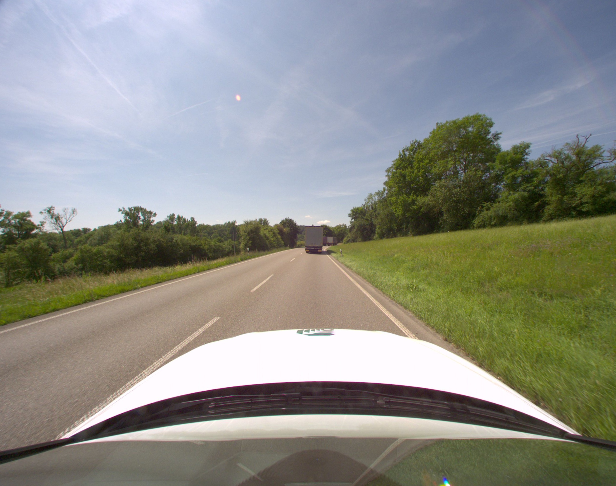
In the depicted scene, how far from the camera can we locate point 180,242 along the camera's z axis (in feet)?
169

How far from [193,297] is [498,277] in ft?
29.7

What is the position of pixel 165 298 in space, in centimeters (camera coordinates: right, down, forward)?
(-410, 157, 644)

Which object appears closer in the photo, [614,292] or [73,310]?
[614,292]

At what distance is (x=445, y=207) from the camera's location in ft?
104

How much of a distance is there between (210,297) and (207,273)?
597 cm

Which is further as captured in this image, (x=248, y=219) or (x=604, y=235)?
(x=248, y=219)

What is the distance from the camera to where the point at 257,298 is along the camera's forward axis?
21.1 ft

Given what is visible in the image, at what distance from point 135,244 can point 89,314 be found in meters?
42.7

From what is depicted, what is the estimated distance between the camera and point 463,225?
3205cm

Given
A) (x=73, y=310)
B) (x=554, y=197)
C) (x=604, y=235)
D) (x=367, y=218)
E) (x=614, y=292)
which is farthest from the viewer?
(x=367, y=218)

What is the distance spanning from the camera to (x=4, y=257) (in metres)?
24.2

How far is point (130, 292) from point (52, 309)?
2.10 meters

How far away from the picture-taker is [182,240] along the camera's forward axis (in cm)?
5136

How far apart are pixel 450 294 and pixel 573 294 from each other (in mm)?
2406

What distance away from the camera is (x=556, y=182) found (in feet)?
69.2

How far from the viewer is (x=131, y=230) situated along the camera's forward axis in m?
41.5

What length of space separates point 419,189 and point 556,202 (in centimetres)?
2097

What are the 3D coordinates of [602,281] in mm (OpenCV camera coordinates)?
(6136, 829, 4872)

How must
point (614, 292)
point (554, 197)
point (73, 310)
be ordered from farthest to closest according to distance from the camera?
point (554, 197) → point (73, 310) → point (614, 292)

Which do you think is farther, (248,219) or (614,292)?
(248,219)

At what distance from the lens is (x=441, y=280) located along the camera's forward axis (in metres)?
8.50

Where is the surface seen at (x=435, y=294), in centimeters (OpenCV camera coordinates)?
(312, 133, 585)
